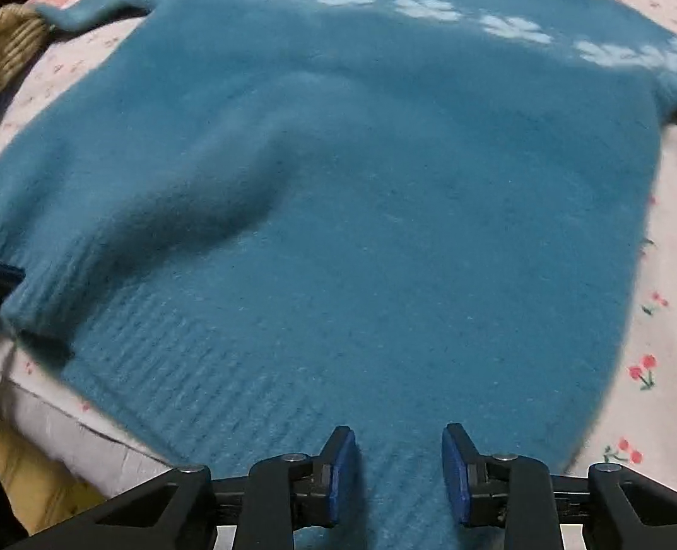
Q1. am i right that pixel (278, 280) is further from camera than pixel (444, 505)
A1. yes

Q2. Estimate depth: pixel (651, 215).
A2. 22 centimeters

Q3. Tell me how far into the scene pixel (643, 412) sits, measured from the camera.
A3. 17 centimeters

